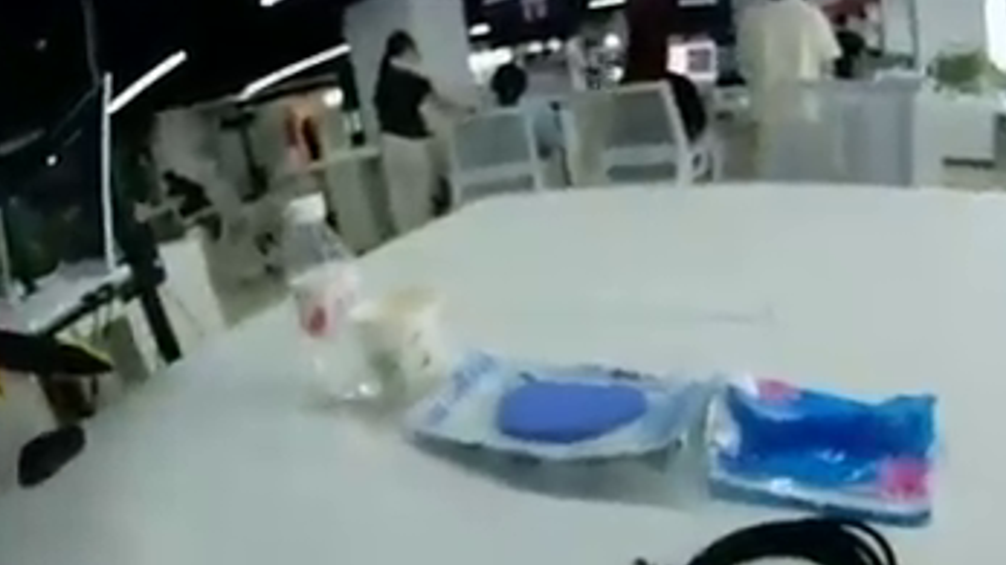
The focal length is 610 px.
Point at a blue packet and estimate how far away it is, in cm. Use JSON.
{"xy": [798, 447], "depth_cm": 33.6}
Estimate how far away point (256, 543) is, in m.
0.345
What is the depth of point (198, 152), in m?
4.408
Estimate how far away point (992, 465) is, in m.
0.303
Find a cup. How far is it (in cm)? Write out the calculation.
Pixel: (398, 328)
Endpoints: (367, 356), (442, 333)
Span in pixels = √((442 - 367)² + (356 - 333)²) = 78 px
Physical span ≈ 6.1 cm
Depth = focal length × physical span / span in pixels = 610 × 6.1 / 78 = 47.7 cm
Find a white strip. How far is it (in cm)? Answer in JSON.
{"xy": [181, 56], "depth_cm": 409.6}
